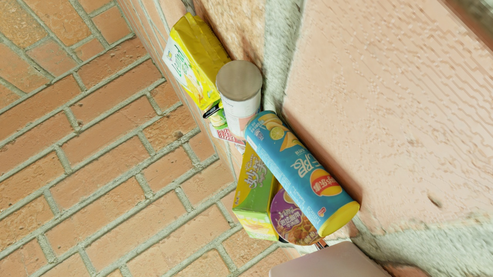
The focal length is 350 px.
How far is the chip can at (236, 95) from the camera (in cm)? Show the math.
Edge pixels: (240, 60), (240, 140)
Physical span across the view ≈ 14.6 cm
Span in pixels = 140 - 60 = 80 px
Depth = focal length · physical span / span in pixels = 350 · 14.6 / 80 = 63.9 cm
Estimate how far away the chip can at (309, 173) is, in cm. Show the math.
Edge pixels: (249, 121), (345, 225)
Physical span across the view ≈ 22.0 cm
Span in pixels = √((345 - 249)² + (225 - 121)²) = 142 px
Depth = focal length · physical span / span in pixels = 350 · 22.0 / 142 = 54.2 cm
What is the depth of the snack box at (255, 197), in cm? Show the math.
Edge pixels: (250, 145), (250, 237)
Physical span across the view ≈ 19.4 cm
Span in pixels = 237 - 145 = 92 px
Depth = focal length · physical span / span in pixels = 350 · 19.4 / 92 = 73.8 cm
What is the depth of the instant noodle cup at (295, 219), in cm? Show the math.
Edge pixels: (276, 192), (316, 243)
Physical span across the view ≈ 12.2 cm
Span in pixels = √((316 - 276)² + (243 - 192)²) = 65 px
Depth = focal length · physical span / span in pixels = 350 · 12.2 / 65 = 65.7 cm
